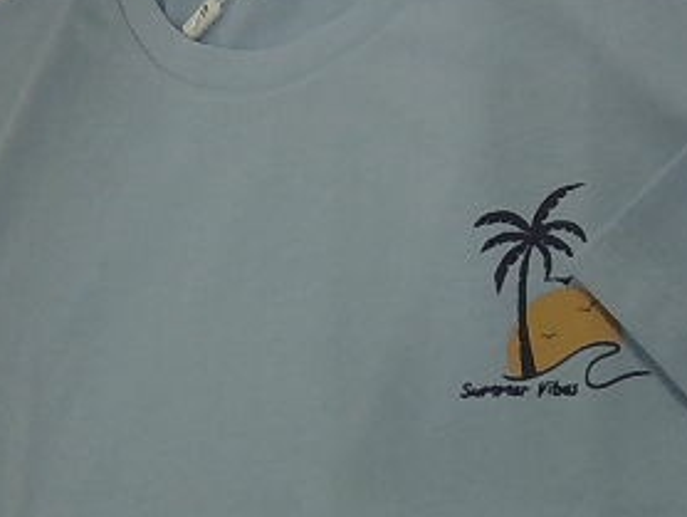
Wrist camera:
Say the depth of the spot at x=525, y=77. Report lengths in cm. Just the number. 39.0
Identify the one closer to the camera: the spot at x=137, y=80 or the spot at x=473, y=461. spot at x=473, y=461
From the camera, how far is the spot at x=287, y=110 (cm)? Just the number. 44.4
How far would I have to move to get from the spot at x=473, y=461 to the spot at x=525, y=191 in a straight line (cm)? Just the number. 9.0
How far away does the spot at x=525, y=191 sit from the point where this was shot (cm)? Just the number. 37.6
What's the z-distance of the spot at x=275, y=280 from the camera (cm)? Just the number. 42.1
What's the camera's distance to the spot at x=396, y=322 (cm)? Just the number. 38.7
